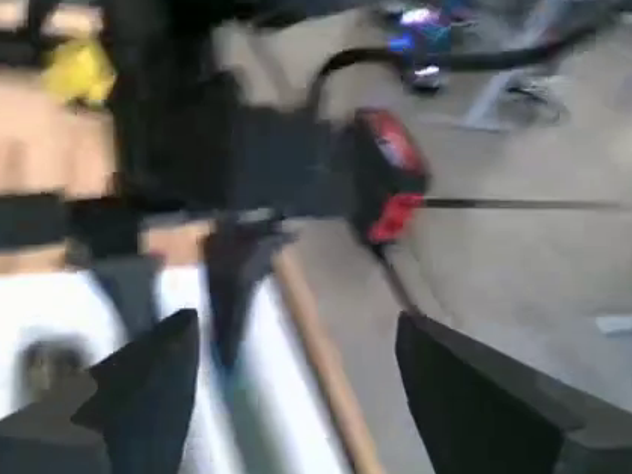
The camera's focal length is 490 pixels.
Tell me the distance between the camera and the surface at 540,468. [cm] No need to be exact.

7 cm

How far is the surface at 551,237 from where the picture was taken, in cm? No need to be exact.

266 cm

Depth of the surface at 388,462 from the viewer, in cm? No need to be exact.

145 cm

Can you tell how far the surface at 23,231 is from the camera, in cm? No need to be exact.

17 cm

